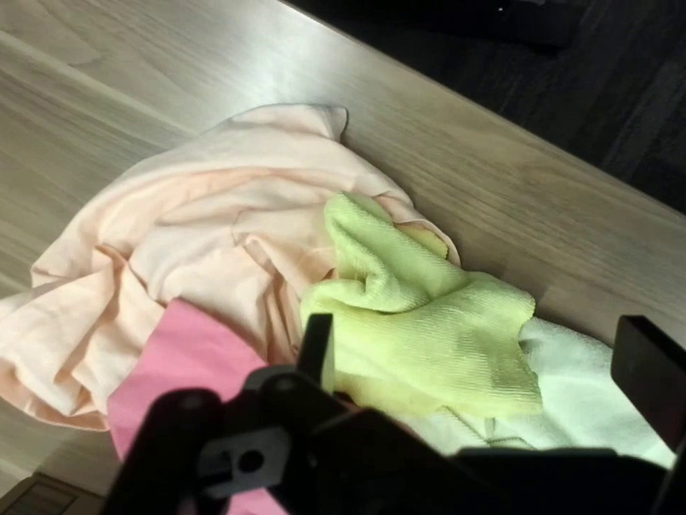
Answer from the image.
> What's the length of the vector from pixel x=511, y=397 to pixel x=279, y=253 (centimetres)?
17.0 cm
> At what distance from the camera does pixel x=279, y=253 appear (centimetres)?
34.0 cm
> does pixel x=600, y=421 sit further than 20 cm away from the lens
yes
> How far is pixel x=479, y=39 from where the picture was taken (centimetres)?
99.1 cm
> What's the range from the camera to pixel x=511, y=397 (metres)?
0.313 m
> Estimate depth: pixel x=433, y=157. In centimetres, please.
36.5 cm
